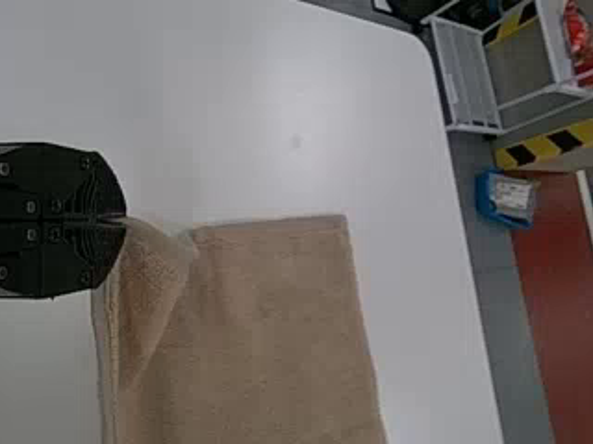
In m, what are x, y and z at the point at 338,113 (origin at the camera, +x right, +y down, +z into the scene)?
(0.044, -0.118, 0.442)

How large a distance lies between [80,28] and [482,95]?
207.7 centimetres

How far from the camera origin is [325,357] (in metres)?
0.37

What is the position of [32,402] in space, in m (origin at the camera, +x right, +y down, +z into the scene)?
(-0.175, 0.120, 0.249)

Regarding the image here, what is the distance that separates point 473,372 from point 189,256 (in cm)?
36.2

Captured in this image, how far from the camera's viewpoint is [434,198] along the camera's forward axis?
1.642ft

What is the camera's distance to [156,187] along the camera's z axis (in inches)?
12.53

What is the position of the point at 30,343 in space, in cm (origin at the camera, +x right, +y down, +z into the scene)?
(-17.9, 8.2, 25.4)

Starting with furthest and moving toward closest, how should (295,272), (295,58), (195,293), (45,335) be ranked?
(295,58) > (295,272) > (195,293) > (45,335)

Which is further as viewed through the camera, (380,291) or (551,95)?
(551,95)

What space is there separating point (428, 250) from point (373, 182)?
106 mm

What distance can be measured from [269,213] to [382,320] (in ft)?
0.54

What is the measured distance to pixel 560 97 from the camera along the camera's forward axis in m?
1.84

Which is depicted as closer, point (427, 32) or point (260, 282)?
point (260, 282)

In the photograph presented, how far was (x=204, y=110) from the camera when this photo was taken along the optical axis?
35.6cm

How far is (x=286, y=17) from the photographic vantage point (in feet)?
1.40

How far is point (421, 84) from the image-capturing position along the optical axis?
529 millimetres

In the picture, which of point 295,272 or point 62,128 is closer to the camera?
point 62,128

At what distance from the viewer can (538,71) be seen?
192.3 cm

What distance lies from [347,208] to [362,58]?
18.9cm

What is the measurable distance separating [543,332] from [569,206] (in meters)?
0.85

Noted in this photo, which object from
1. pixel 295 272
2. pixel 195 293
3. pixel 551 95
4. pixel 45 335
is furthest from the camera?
pixel 551 95

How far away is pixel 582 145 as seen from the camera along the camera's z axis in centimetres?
183.8
